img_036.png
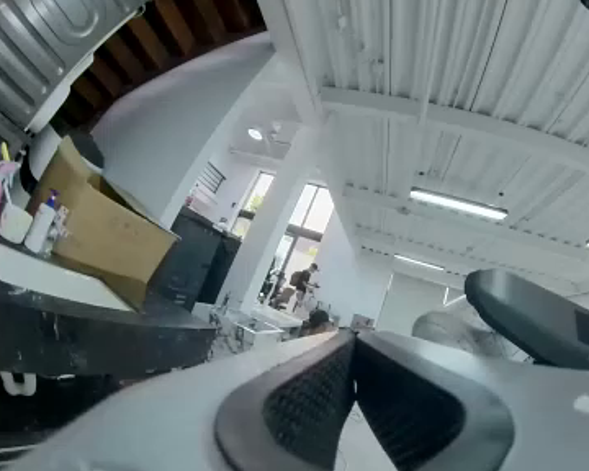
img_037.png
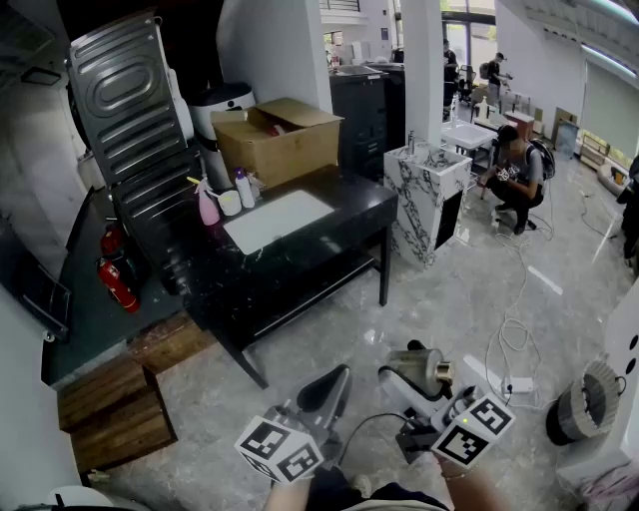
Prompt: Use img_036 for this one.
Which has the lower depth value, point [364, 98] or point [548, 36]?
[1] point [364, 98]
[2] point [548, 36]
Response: 2

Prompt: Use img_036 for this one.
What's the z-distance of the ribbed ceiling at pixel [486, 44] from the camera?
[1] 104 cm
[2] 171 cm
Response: 1

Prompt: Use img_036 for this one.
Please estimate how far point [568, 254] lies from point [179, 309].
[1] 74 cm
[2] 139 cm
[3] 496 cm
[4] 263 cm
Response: 3

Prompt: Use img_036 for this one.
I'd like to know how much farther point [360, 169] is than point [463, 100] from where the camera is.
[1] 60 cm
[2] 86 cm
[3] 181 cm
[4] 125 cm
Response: 3

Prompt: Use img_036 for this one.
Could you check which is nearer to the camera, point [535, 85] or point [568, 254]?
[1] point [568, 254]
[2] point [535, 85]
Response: 2

